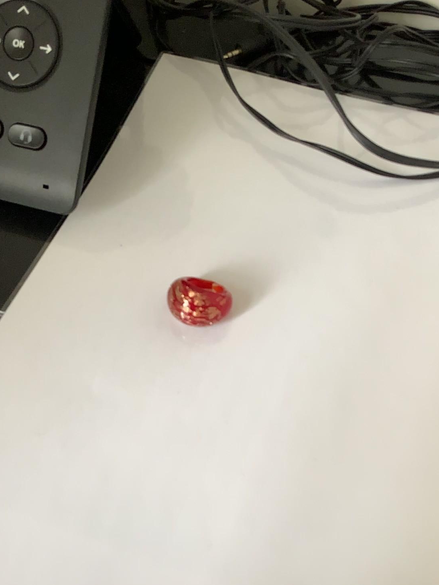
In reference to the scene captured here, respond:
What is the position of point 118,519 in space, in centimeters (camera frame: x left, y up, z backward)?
(4, -8, -24)

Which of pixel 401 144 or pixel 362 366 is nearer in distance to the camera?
pixel 362 366

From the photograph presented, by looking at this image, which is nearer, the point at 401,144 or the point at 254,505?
the point at 254,505

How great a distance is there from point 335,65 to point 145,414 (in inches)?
9.3

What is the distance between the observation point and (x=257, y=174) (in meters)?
0.34

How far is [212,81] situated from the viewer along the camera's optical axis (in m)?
0.38

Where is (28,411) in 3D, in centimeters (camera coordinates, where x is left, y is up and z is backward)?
(8, -5, -26)

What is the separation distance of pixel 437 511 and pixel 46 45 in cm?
26

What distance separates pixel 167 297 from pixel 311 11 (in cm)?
22

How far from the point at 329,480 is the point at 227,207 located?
145 millimetres

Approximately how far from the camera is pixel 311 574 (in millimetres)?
226

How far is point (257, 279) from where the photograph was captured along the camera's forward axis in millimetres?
299

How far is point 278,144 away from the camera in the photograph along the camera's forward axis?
0.35 metres

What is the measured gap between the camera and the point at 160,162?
13.5 inches

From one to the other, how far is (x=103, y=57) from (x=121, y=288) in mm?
171

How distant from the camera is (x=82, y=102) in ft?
0.97

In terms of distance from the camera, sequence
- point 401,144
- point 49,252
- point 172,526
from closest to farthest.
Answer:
point 172,526
point 49,252
point 401,144

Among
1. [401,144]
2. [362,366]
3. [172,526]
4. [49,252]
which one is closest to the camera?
[172,526]

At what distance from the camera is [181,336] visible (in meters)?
0.28

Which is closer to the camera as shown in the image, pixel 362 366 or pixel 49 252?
pixel 362 366

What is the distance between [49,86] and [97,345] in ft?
0.40

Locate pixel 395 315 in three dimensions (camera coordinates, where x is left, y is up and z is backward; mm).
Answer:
(-78, -10, -283)

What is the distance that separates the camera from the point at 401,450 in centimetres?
25
